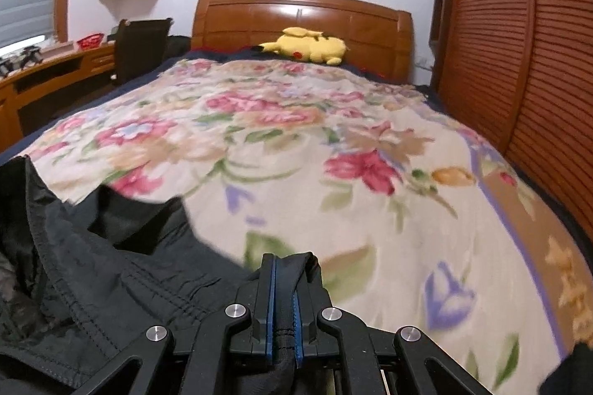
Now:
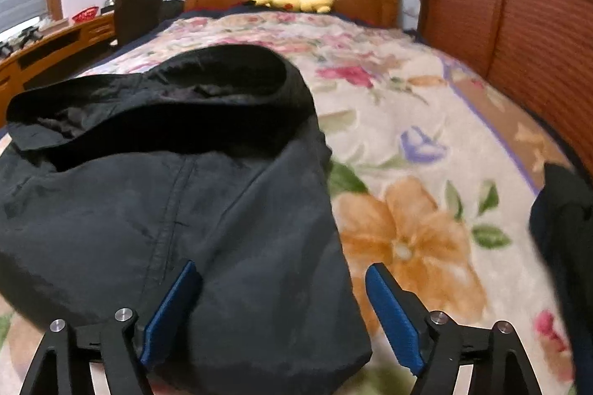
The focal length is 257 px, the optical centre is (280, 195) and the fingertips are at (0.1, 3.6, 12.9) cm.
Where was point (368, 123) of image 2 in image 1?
[389, 271]
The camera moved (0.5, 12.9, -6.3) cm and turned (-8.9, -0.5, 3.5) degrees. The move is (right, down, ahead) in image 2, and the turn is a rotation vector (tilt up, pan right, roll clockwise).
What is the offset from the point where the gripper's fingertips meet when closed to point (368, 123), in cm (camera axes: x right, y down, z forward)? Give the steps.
Match in image 1: (389, 271)
Lens distortion: too large to triangulate
Depth ≈ 32.4 cm
Right of the camera ≈ 11.9 cm
Down from the camera ≈ -9.8 cm
Offset = (right, down, depth) - fingertips = (11.9, -9.8, 32.4) - (0.1, 3.6, 12.9) = (11.8, -13.4, 19.5) cm
Between the fingers? no
